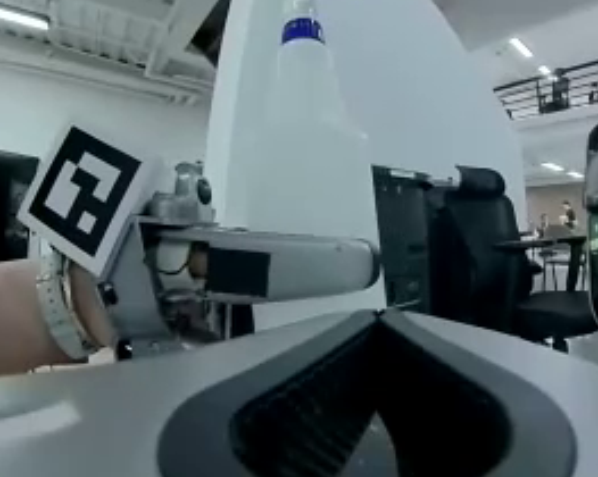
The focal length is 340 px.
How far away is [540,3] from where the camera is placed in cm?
434.4

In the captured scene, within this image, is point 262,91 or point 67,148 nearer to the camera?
point 67,148

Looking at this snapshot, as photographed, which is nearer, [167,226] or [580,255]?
[167,226]

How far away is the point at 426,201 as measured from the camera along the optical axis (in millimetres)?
1391

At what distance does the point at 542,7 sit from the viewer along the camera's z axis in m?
4.42

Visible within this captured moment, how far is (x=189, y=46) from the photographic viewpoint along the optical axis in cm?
289.8

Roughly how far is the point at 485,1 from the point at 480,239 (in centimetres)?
631.8

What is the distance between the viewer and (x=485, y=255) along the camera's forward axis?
1.31 m

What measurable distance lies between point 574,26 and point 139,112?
7820mm

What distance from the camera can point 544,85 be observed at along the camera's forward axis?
15.276 ft

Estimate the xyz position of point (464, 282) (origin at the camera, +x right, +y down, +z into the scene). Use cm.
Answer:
(68.3, 21.0, 135.2)

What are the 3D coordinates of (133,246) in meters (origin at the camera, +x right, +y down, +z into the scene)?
(-0.080, 0.006, 0.168)

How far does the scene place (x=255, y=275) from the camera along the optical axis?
0.16 meters

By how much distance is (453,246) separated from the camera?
4.580 ft

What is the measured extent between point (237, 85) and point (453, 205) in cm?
107.6

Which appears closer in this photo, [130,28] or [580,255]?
[580,255]

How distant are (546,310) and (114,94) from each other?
15.216ft

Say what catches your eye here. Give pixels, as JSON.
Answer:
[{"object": "bottle", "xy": [317, 96]}]
